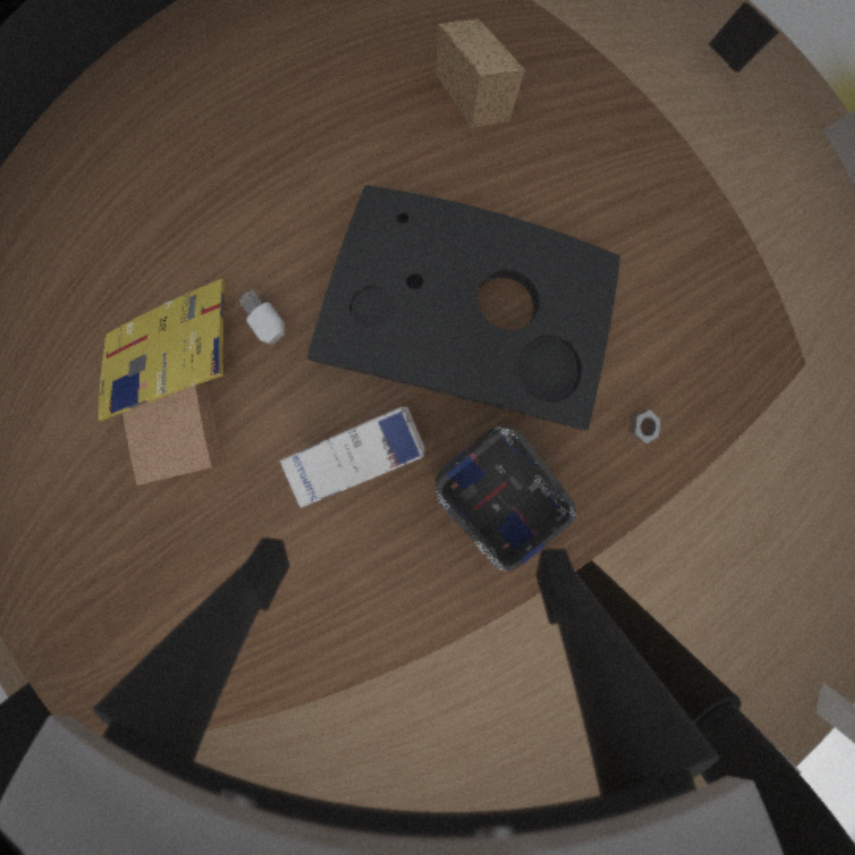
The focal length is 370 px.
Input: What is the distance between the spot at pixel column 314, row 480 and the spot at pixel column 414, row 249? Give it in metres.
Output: 0.14
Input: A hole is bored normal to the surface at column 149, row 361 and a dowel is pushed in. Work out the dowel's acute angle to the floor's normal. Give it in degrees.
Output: 15
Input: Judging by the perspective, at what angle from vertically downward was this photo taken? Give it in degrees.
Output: 3
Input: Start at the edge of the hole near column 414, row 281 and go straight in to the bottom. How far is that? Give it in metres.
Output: 0.01
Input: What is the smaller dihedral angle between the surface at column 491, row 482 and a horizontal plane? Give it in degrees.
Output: 0
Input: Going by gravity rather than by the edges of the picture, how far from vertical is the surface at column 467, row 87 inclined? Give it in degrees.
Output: 0
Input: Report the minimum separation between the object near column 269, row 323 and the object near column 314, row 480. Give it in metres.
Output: 0.07
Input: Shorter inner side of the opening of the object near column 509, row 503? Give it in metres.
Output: 0.05
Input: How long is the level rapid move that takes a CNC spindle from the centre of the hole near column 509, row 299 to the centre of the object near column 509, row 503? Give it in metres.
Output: 0.12
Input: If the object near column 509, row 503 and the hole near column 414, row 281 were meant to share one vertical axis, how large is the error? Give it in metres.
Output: 0.14
